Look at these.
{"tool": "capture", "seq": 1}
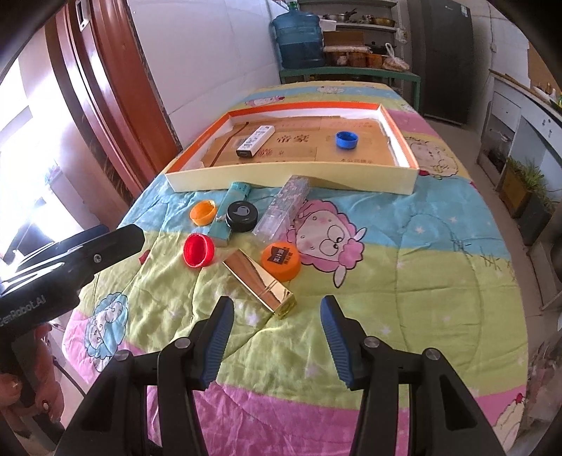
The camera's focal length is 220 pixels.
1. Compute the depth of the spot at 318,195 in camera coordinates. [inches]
8.3
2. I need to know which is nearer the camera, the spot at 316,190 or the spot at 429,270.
spot at 429,270
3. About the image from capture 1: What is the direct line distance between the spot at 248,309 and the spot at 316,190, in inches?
5.3
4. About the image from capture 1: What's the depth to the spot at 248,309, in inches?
6.0
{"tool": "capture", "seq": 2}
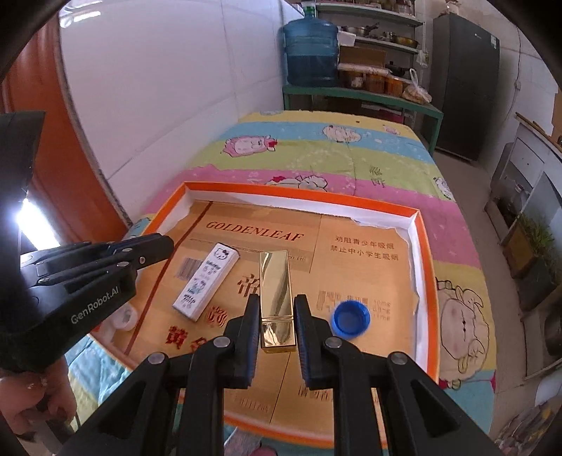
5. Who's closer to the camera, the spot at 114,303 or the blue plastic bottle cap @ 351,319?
spot at 114,303
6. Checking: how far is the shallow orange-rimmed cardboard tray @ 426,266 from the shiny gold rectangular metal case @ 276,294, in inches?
5.9
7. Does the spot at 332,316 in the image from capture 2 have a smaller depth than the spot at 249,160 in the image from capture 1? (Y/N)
Y
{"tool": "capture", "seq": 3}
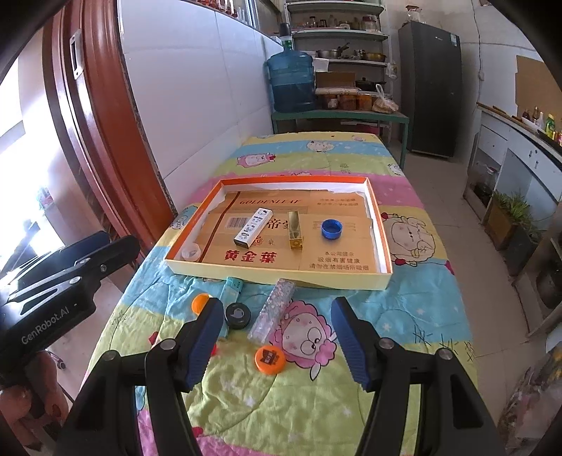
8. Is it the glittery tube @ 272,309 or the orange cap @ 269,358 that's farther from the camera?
glittery tube
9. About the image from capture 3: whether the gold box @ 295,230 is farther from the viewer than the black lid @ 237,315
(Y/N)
Y
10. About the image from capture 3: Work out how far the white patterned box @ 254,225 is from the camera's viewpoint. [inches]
13.0
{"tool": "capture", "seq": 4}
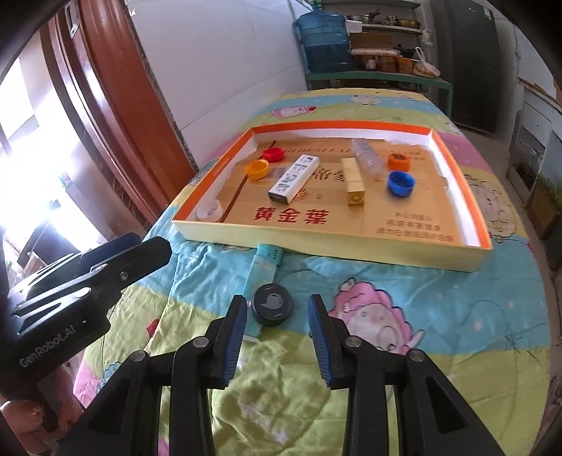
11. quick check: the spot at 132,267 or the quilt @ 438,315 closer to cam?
spot at 132,267
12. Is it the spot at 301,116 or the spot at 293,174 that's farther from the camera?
spot at 301,116
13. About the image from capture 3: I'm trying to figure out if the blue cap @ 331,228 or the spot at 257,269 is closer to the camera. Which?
spot at 257,269
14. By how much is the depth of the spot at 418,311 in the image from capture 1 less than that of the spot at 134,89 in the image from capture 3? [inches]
5.1
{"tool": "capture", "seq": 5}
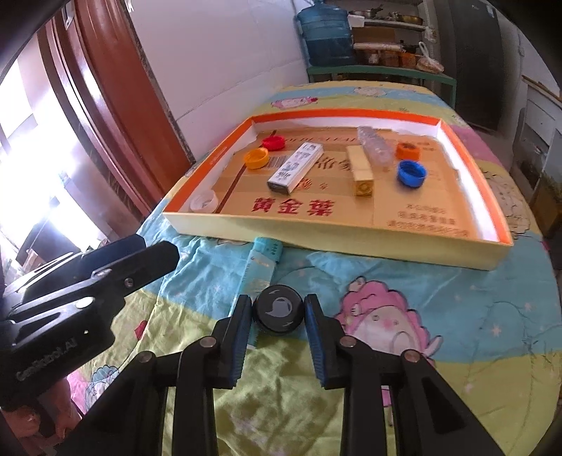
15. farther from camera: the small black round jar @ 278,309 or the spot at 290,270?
spot at 290,270
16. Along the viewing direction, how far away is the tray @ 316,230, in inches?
5.5
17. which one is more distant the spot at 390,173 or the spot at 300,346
spot at 390,173
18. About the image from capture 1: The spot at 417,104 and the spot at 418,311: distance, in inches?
52.5
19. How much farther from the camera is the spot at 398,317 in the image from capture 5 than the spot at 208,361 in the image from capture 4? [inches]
1.8
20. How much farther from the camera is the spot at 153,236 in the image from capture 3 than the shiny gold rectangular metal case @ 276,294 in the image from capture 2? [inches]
11.0
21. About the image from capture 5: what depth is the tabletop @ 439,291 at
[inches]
4.5
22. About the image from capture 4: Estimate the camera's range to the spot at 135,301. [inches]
7.6
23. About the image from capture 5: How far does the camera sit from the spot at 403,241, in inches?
4.7
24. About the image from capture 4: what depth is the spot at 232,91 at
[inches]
16.3
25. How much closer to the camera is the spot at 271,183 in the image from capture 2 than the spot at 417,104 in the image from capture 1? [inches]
22.0
